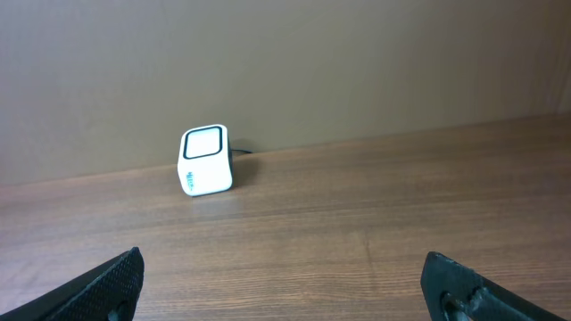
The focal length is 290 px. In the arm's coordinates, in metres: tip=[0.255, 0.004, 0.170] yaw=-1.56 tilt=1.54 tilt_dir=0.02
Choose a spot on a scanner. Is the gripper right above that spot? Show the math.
Scanner: pixel (205, 160)
Where the gripper would land: below the image
Error right in the image: about -0.159 m
Error up in the image: about 0.375 m
Image right, in the arm's axes = (cos(yaw), sin(yaw)) = (cos(-1.56), sin(-1.56)) = (0.011, -1.000)
Image up, in the arm's axes = (-sin(yaw), cos(yaw)) = (1.000, 0.011)
Move = error right * image right + error up * image up = -0.159 * (0.011, -1.000) + 0.375 * (1.000, 0.011) = (0.373, 0.163) m
Goal = tip + move = (0.255, 0.004) + (0.373, 0.163) = (0.628, 0.167) m
Length of the move = sqrt(0.373^2 + 0.163^2) = 0.407 m
Lined up (within 0.02 m)? 0.407 >= 0.02, so no
